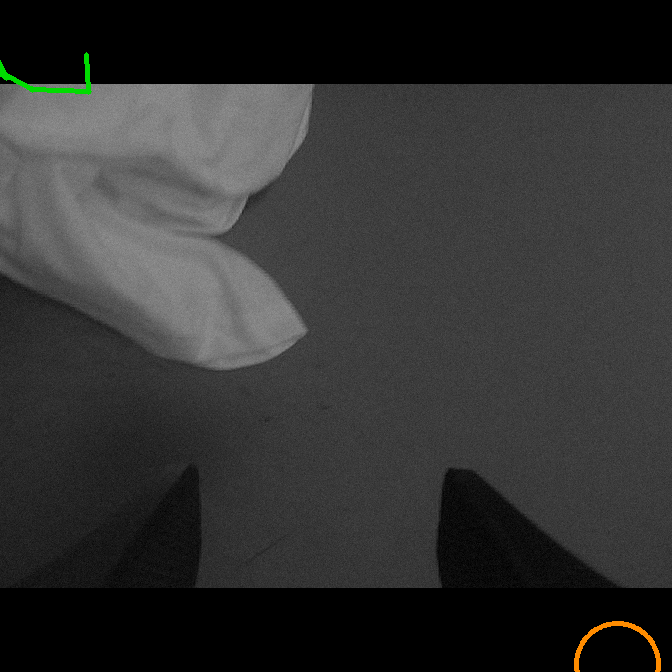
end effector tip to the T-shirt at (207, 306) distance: 20.3 cm
